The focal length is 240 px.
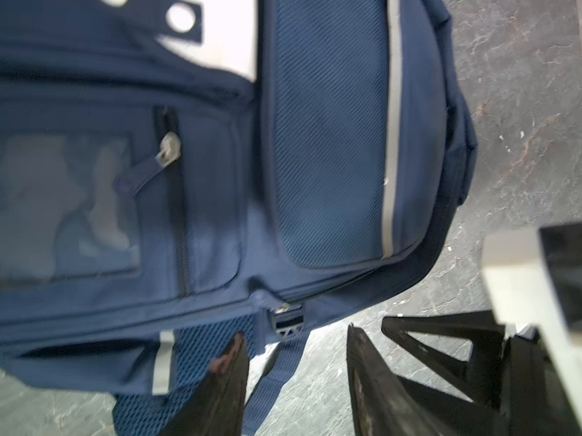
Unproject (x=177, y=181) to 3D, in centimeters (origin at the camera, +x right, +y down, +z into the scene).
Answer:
(-7.1, -2.2, 15.5)

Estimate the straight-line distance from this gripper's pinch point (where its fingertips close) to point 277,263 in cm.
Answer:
9.0

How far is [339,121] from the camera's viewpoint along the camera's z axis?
0.185 meters

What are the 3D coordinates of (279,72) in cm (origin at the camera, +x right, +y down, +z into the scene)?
(-0.7, -9.3, 16.2)

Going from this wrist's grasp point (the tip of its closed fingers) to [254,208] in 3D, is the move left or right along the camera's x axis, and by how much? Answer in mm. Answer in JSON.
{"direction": "left", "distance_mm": 28}

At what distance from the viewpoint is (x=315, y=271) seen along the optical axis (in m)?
0.193

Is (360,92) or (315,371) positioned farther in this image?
(315,371)

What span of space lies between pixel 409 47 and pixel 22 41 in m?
0.253

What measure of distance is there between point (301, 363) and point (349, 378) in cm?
20.8

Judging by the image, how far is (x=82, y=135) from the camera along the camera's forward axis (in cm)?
14.3

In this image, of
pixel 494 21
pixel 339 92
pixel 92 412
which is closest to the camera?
pixel 339 92

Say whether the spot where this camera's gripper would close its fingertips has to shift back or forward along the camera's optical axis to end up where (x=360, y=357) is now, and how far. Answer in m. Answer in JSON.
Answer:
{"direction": "back", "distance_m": 0.019}

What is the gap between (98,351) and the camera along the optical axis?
0.568 ft

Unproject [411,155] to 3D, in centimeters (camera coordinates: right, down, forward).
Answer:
(10.7, -5.2, 21.1)

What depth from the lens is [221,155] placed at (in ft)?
0.527

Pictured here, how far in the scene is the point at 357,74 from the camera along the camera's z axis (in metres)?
0.187

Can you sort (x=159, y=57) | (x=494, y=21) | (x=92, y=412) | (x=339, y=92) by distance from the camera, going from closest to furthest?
1. (x=159, y=57)
2. (x=339, y=92)
3. (x=92, y=412)
4. (x=494, y=21)

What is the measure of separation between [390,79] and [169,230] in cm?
20.1

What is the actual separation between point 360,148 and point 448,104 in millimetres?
114

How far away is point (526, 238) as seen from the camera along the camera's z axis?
89 millimetres

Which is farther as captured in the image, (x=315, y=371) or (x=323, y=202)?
(x=315, y=371)

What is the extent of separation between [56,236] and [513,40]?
0.572 meters

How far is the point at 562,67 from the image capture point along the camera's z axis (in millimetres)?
381

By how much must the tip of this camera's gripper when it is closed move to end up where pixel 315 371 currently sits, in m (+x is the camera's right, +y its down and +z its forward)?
(0.025, 0.112, 0.182)

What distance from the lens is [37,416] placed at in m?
0.210

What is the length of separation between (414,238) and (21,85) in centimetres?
28.5
